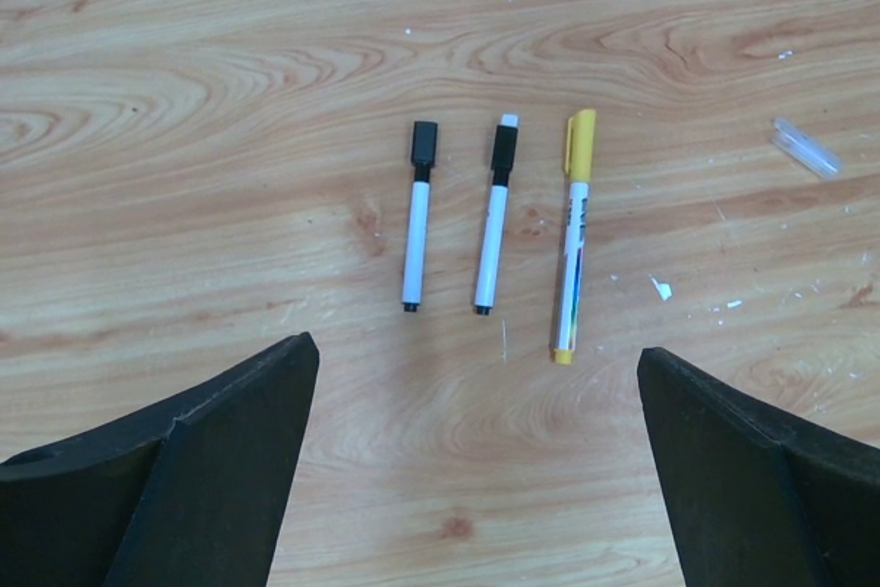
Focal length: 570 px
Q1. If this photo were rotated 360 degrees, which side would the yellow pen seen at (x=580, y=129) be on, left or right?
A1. right

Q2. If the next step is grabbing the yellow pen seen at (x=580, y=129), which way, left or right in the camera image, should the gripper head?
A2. right

